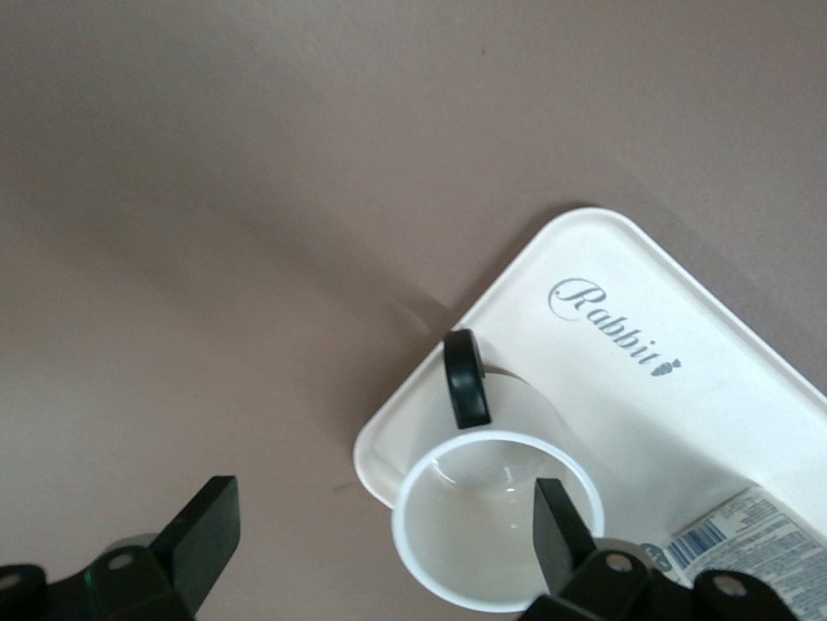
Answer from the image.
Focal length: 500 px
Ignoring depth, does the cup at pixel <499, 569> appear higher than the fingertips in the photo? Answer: No.
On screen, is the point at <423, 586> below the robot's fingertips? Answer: Yes.
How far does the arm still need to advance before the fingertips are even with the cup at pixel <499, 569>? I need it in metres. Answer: Roughly 0.087 m.
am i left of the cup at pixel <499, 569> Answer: yes
